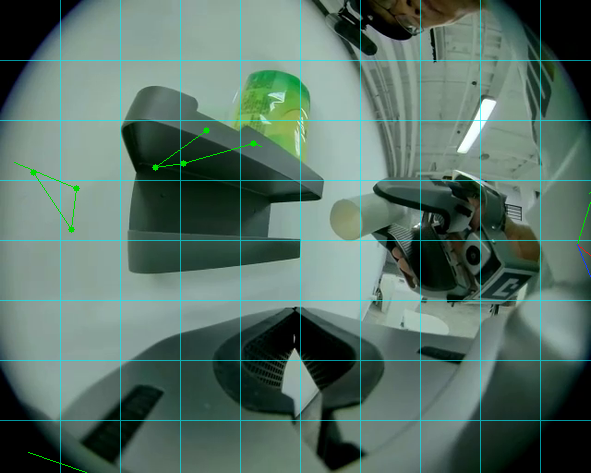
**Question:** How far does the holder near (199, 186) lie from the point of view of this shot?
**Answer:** ~5.0 in

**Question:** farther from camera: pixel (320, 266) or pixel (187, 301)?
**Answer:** pixel (320, 266)

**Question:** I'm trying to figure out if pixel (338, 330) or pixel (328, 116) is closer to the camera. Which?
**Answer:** pixel (338, 330)

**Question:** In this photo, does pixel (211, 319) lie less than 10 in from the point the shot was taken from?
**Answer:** yes

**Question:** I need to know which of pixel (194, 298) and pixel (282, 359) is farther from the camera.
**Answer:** pixel (194, 298)

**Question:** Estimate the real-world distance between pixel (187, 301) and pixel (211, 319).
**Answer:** ~1.7 in

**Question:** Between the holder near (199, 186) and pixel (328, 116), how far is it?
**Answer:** ~15.4 in

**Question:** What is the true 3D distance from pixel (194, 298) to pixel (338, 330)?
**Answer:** ~6.2 in

